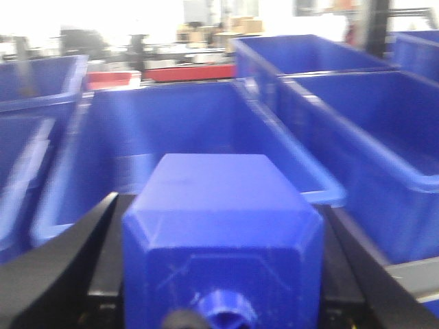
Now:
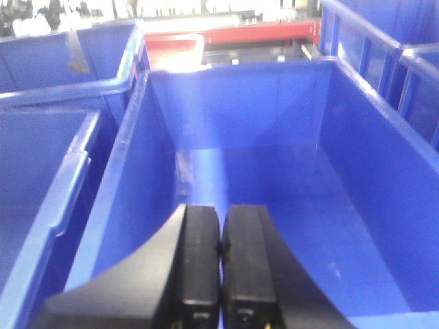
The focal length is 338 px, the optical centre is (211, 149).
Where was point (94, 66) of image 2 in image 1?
[43, 91]
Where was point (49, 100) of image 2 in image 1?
[11, 110]
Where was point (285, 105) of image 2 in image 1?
[202, 116]
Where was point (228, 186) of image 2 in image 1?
hidden
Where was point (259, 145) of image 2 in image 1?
[185, 149]
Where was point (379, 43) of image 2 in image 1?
[271, 72]
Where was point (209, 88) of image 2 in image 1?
[142, 103]
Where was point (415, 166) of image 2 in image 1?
[276, 142]
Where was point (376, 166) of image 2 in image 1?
[260, 150]
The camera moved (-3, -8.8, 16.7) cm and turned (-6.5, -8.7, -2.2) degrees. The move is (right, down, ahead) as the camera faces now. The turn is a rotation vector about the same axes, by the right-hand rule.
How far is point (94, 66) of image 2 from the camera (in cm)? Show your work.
Match in image 1: (43, 91)
Lens distortion: small
Without the rotation = (43, 91) rotated by (6.5, 8.7, 2.2) degrees = (102, 50)
Parallax in y = 50 - 66 = -16 px
Pixels from centre = 50 - 149 = -99 px
Depth = (focal length * move down - pixels from centre * move ahead) / parallax = (338 * (-8.8) - (-99) * 16.7) / (-16) = (-2974.4 - (-1653.3)) / (-16) = -1321.1 / (-16) = 82.6 cm
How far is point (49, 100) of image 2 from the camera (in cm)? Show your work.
Match in image 1: (11, 110)
Lens distortion: small
Without the rotation = (11, 110) rotated by (6.5, 8.7, 2.2) degrees = (74, 68)
Parallax in y = 68 - 100 = -32 px
Pixels from centre = 68 - 149 = -81 px
Depth = (focal length * move down - pixels from centre * move ahead) / parallax = (338 * (-8.8) - (-81) * 16.7) / (-32) = (-2974.4 - (-1352.7)) / (-32) = -1621.7 / (-32) = 50.7 cm
